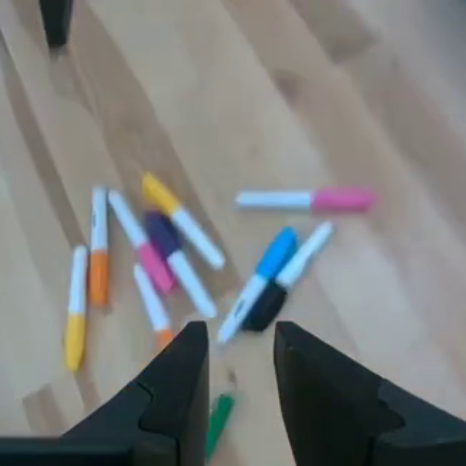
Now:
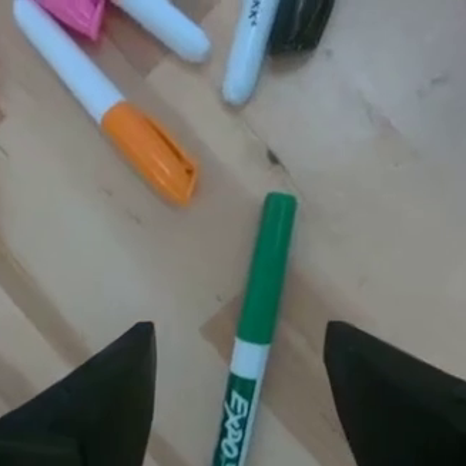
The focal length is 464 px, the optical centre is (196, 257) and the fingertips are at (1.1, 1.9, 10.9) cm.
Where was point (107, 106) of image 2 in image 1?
[162, 327]
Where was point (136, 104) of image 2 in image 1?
[175, 329]
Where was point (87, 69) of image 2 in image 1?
[158, 306]
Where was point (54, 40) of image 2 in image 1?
[147, 289]
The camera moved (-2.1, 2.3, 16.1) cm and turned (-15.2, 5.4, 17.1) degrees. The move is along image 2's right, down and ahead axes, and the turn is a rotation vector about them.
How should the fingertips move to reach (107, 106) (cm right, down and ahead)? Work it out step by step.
Same point in image 1: (162, 327)
Lens distortion: small
Corrected for the turn = (162, 327) rotated by (15.2, -5.4, -17.1) degrees = (122, 218)
Disparity in y = 218 - 106 = 112 px
Pixels from centre = 218 - 257 = -39 px
Depth = (focal length * move down - pixels from centre * move ahead) / disparity = (464 * 2.3 - (-39) * 16.1) / 112 = (1067.2 - (-627.9)) / 112 = 1695.1 / 112 = 15.1 cm
Right of the camera = (x - centre x) * depth / focal length = (107 - 196) * 15.1 / 464 = -2.9 cm
Down from the camera = (y - centre y) * depth / focal length = (106 - 257) * 15.1 / 464 = -4.9 cm
Offset = (right, down, depth) - fingertips = (-2.9, -4.9, 15.1) - (1.1, 1.9, 10.9) = (-4.0, -6.8, 4.2) cm
Would closing now pinch that exact spot? no
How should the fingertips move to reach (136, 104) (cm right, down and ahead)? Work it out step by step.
Same point in image 1: (175, 329)
Lens distortion: small
Corrected for the turn = (175, 329) rotated by (15.2, -5.4, -17.1) degrees = (135, 216)
Disparity in y = 216 - 104 = 112 px
Pixels from centre = 216 - 257 = -41 px
Depth = (focal length * move down - pixels from centre * move ahead) / disparity = (464 * 2.3 - (-41) * 16.1) / 112 = (1067.2 - (-660.1)) / 112 = 1727.3 / 112 = 15.4 cm
Right of the camera = (x - centre x) * depth / focal length = (136 - 196) * 15.4 / 464 = -2.0 cm
Down from the camera = (y - centre y) * depth / focal length = (104 - 257) * 15.4 / 464 = -5.1 cm
Offset = (right, down, depth) - fingertips = (-2.0, -5.1, 15.4) - (1.1, 1.9, 10.9) = (-3.1, -7.0, 4.5) cm
Would closing now pinch that exact spot? no
